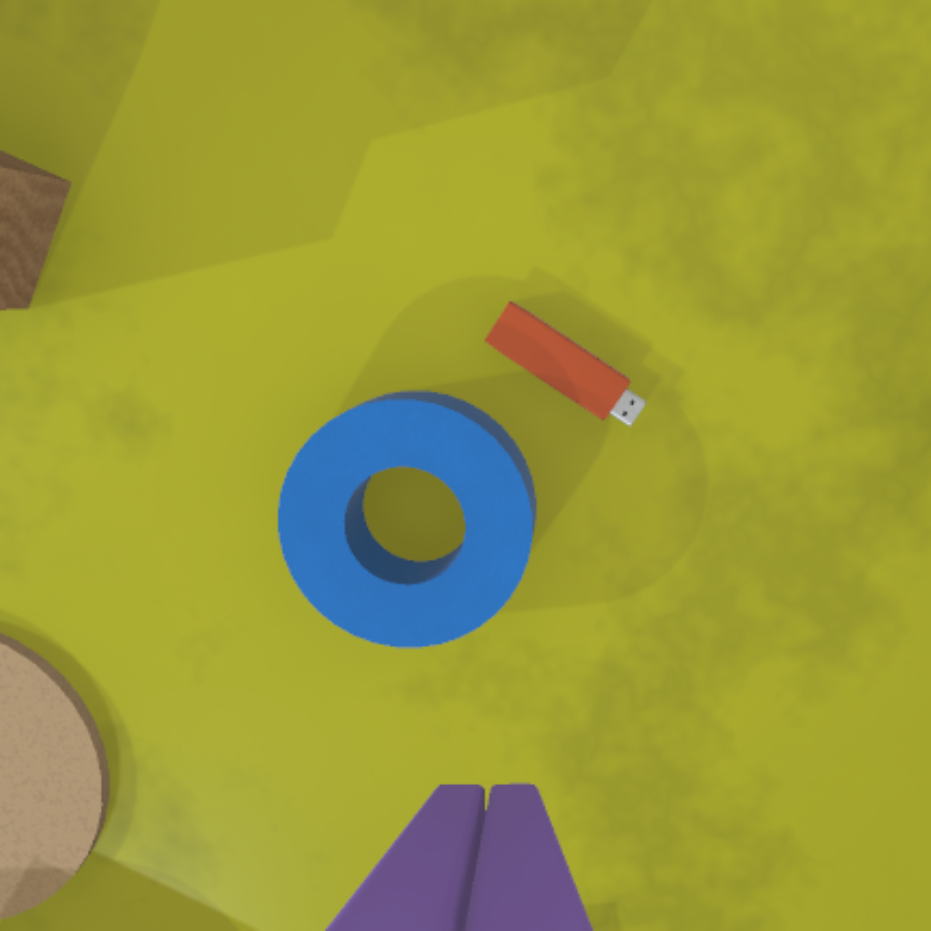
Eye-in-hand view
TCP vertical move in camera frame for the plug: up
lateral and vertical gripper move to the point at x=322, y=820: left 6.2 cm and down 8.7 cm
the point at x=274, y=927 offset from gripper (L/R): left 7.9 cm
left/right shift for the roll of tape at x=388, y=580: left 3.6 cm
